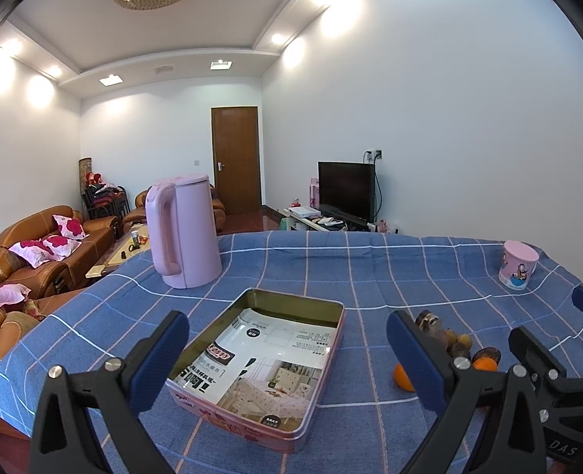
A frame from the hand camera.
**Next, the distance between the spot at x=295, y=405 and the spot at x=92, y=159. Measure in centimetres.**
480 centimeters.

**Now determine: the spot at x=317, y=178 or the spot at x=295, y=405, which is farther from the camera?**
The spot at x=317, y=178.

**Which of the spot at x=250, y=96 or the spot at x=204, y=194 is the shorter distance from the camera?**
The spot at x=204, y=194.

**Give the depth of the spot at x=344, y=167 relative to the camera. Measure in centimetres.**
190 centimeters.

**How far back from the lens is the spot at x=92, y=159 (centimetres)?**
303 centimeters.

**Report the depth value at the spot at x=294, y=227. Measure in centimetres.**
244 centimeters.

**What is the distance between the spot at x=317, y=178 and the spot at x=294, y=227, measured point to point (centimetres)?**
59 centimeters.

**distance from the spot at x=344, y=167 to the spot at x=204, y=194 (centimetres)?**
166 centimeters.

